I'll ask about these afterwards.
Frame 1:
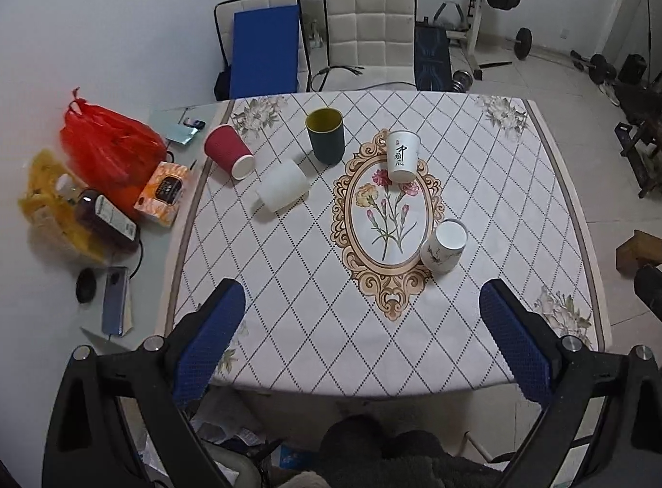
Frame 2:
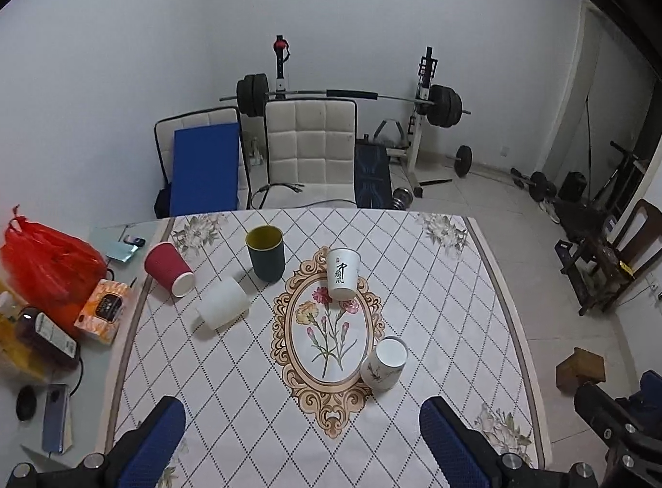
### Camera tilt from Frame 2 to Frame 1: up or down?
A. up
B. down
B. down

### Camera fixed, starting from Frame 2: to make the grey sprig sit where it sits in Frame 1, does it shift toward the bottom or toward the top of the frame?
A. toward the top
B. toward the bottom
A. toward the top

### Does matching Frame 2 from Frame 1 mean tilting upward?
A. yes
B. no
A. yes

